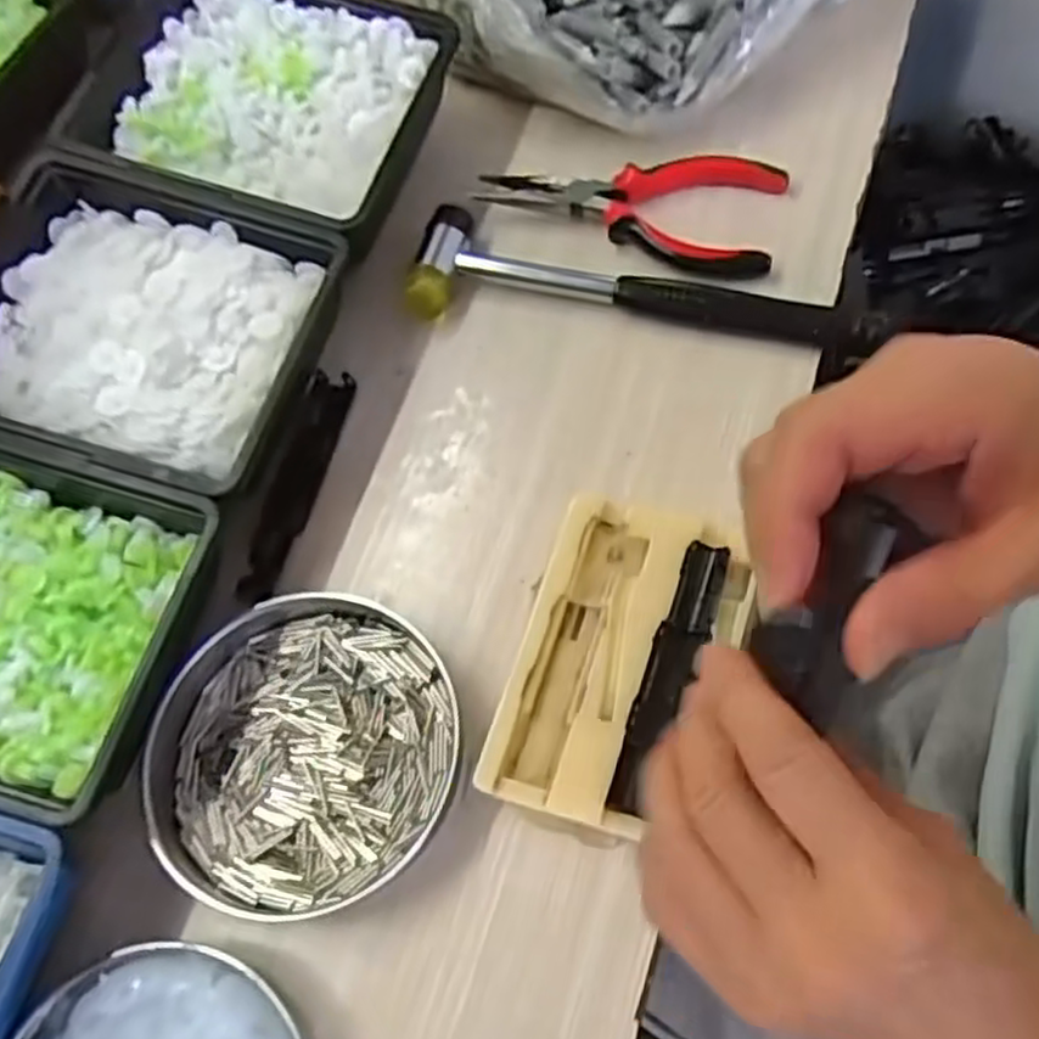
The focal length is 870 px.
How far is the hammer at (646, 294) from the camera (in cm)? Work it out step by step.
Opposite edges: (409, 279), (884, 320)
Actual size across the view ≈ 23.5 cm
Apparent size = √((884 − 409)² + (320 − 279)²) = 477 px
Depth = focal length × actual size / apparent size = 870 × 23.5 / 477 = 42.9 cm
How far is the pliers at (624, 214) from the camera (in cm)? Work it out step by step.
Opposite edges: (473, 198), (770, 258)
Actual size across the view ≈ 15.7 cm
Apparent size = √((770 − 473)² + (258 − 198)²) = 303 px
Depth = focal length × actual size / apparent size = 870 × 15.7 / 303 = 45.1 cm
